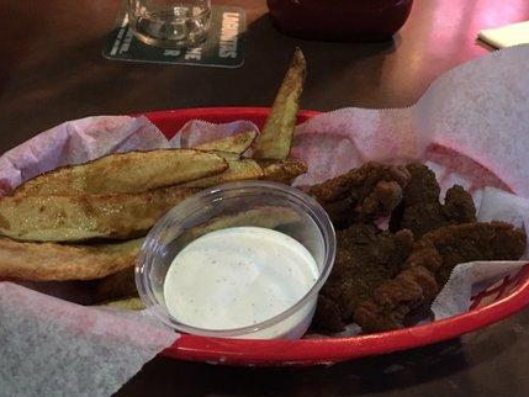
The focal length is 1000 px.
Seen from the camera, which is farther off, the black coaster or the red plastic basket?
black coaster
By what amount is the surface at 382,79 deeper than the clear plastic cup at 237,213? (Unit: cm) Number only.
17.7
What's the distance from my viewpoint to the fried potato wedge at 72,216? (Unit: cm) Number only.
38.1
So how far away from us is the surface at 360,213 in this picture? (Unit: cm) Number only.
41.6
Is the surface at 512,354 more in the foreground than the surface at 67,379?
No
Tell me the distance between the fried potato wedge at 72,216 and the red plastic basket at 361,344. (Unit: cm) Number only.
12.0
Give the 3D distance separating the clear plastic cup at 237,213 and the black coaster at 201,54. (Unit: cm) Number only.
21.9
